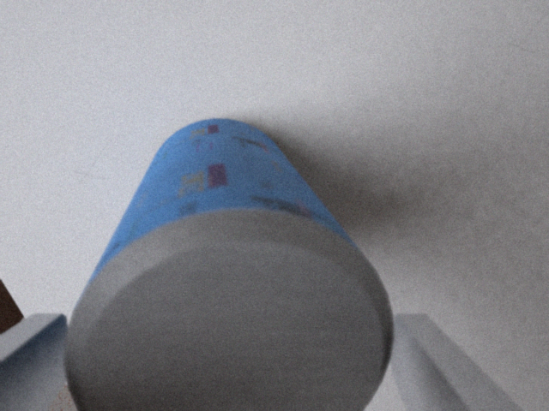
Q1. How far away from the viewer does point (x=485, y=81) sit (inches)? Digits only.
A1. 7.6

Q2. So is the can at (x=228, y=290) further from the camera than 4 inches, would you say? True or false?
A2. False

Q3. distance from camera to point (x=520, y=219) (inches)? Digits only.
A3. 8.8

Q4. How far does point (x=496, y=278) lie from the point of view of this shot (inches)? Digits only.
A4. 9.3

